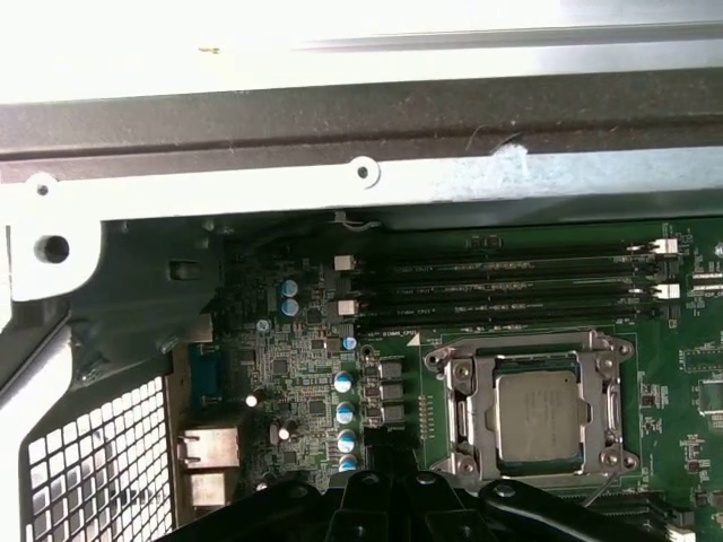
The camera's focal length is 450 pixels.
camera to the spot at (623, 514) distance pls
(Unit: cm) -> 21.6cm
What's the z-distance of the spot at (67, 107) from the camera? (Unit: cm) -> 6.8cm
Is the gap between the camera and the spot at (585, 440) smaller than 10cm? -> no
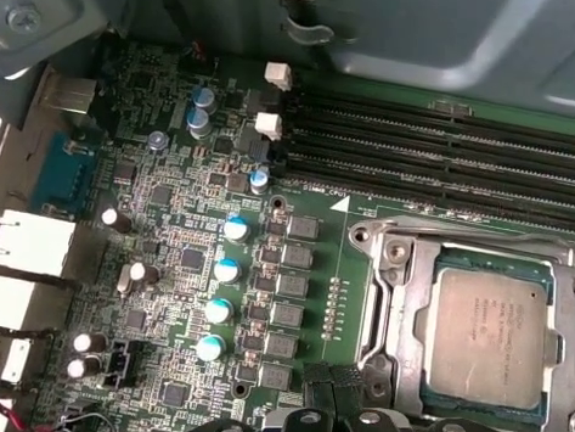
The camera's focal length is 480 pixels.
camera to the spot at (141, 60) distance pls
(Unit: cm) -> 19.1cm
What's the z-distance of the spot at (359, 157) from the camera? (Unit: cm) -> 18.1cm
Is the gap between the camera and the spot at (259, 54) smaller than 14cm? -> no
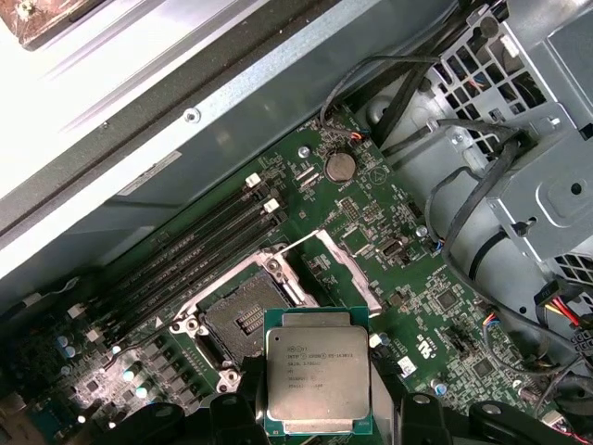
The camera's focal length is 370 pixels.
camera to the spot at (324, 362) distance pls
(Unit: cm) -> 14.8cm
What's the z-distance of the spot at (551, 298) from the camera? (Unit: cm) -> 22.8cm
Is the gap between the camera and the spot at (265, 359) smaller than 30cm? -> yes
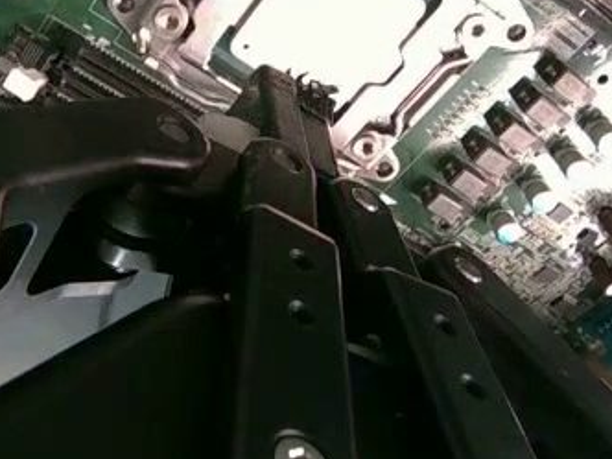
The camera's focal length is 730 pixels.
camera to the spot at (596, 284) distance pls
(Unit: cm) -> 26.9cm
What's the z-distance of the spot at (531, 413) from the camera? (Unit: cm) -> 10.4cm
Is the gap between the camera and the spot at (299, 415) smaller than 20cm? -> yes
